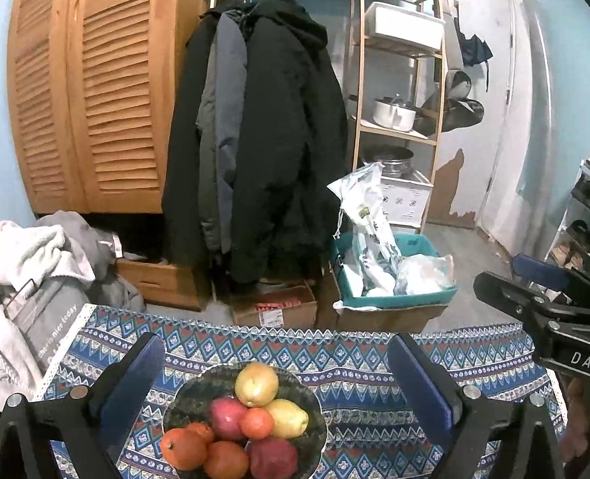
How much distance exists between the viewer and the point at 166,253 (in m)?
0.918

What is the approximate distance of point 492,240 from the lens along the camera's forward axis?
5.411 ft

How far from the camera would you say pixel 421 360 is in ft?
0.281

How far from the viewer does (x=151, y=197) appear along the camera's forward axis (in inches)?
28.44

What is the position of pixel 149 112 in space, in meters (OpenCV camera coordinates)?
(-0.378, -0.348, 0.586)

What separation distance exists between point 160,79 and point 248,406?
2.427ft

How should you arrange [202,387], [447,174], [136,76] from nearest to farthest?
[202,387] → [136,76] → [447,174]

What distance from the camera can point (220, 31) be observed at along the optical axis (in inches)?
19.40

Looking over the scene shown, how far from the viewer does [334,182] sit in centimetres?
62.7

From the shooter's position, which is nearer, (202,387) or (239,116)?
(202,387)

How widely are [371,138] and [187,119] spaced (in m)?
0.762

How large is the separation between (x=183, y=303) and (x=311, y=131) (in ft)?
2.501

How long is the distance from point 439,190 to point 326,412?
1.759 m

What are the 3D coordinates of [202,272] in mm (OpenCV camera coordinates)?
(-335, 117, 936)

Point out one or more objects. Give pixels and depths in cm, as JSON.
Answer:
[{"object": "louvred wooden wardrobe", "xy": [86, 90], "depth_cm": 52.5}, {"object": "dark bowl", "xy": [192, 399], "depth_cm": 38.2}, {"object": "yellow-red apple", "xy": [257, 384], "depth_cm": 34.3}, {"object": "blue patterned cloth", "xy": [364, 363], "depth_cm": 45.3}, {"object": "red apple", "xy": [272, 459], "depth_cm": 26.2}, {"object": "lemon", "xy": [287, 418], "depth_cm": 32.4}]

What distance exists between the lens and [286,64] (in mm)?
533

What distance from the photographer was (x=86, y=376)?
349 mm

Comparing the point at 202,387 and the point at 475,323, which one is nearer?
the point at 202,387
